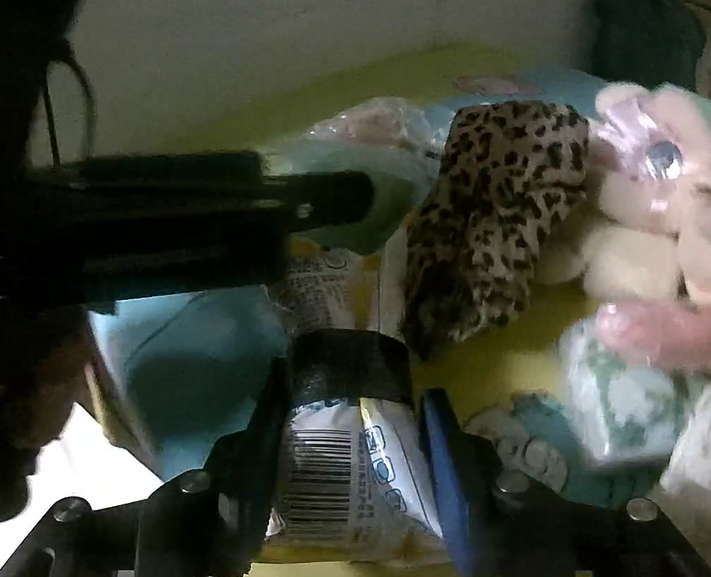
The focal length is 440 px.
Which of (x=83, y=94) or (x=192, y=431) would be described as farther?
(x=83, y=94)

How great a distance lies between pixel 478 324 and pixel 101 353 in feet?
0.509

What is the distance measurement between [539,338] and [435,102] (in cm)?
24.2

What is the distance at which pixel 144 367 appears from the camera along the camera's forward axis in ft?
0.523

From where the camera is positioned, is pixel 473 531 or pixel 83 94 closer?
pixel 473 531

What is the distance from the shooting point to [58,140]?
0.249 metres

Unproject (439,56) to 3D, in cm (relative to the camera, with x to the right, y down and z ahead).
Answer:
(9.4, -25.9, 43.1)

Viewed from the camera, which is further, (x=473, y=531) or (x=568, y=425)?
(x=568, y=425)

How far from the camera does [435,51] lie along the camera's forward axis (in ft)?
1.466

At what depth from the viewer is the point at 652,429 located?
99 mm

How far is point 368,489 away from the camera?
0.304 feet

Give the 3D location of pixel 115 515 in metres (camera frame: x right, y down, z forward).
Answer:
(-0.048, 0.045, 0.068)

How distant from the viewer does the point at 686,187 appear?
0.118 metres

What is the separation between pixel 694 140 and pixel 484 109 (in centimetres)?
8.9

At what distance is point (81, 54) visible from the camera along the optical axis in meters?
0.227

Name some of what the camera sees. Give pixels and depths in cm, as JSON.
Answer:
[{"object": "white plastic packet", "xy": [346, 481], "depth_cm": 9.3}]

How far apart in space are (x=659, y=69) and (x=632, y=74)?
2.68 inches

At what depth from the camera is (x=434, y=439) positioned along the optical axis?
97mm
